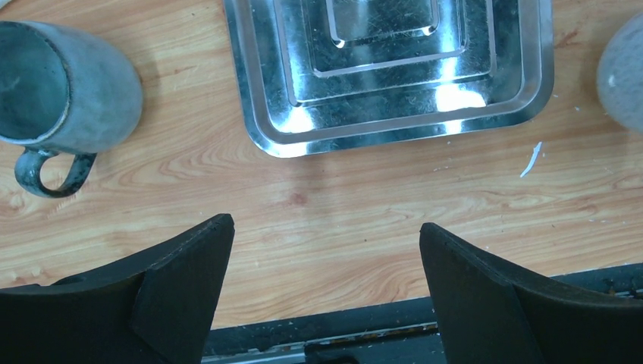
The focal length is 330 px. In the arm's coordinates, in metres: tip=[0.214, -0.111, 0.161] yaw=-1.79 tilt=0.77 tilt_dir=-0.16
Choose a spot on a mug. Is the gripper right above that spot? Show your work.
Mug: pixel (70, 83)
Where the gripper would land: (338, 188)
Error right in the image ≈ -0.174 m
Error up in the image ≈ 0.076 m
Image right, in the arm's axes = (cos(yaw), sin(yaw)) = (cos(-1.79), sin(-1.79)) = (-0.217, -0.976)
Image up, in the arm's axes = (-sin(yaw), cos(yaw)) = (0.976, -0.217)
Move = error right · image right + error up · image up = -0.174 · (-0.217, -0.976) + 0.076 · (0.976, -0.217) = (0.112, 0.153) m
Target = tip + move = (0.214, -0.111) + (0.112, 0.153) = (0.326, 0.042) m
Length of the move = √(0.112² + 0.153²) = 0.190 m
Lined up (within 0.02 m)? 0.190 ≥ 0.02, so no
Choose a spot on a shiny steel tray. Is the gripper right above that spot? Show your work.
Shiny steel tray: pixel (367, 72)
Where the gripper would land: (338, 188)
Error right in the image ≈ 0.023 m
Error up in the image ≈ 0.102 m
Image right, in the arm's axes = (cos(yaw), sin(yaw)) = (cos(-1.79), sin(-1.79)) = (-0.217, -0.976)
Image up, in the arm's axes = (-sin(yaw), cos(yaw)) = (0.976, -0.217)
Move = error right · image right + error up · image up = 0.023 · (-0.217, -0.976) + 0.102 · (0.976, -0.217) = (0.095, -0.045) m
Target = tip + move = (0.214, -0.111) + (0.095, -0.045) = (0.309, -0.156) m
Length of the move = √(0.095² + (-0.045)²) = 0.105 m
Lined up (within 0.02 m)? 0.105 ≥ 0.02, so no
